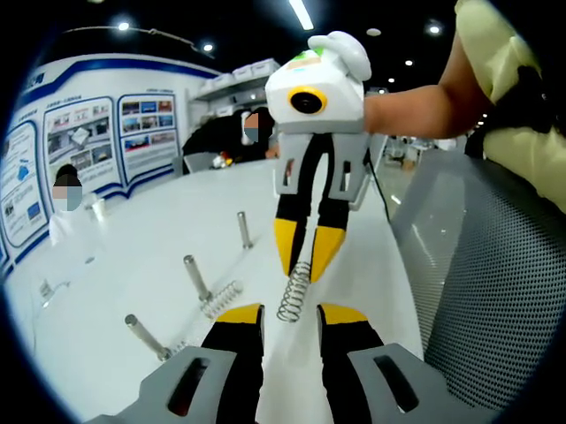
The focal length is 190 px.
The distance from the camera to pixel (x=310, y=219) is 35.7 centimeters.
From the viewpoint of this photo, pixel (x=327, y=323) is 8.1 centimeters away.
Measured from the camera, pixel (x=162, y=227) is 37.8 centimeters away.
The distance from the camera to pixel (x=149, y=217) is 45.3 centimeters.
The range from the camera to pixel (x=147, y=296) is 18.1 centimeters.
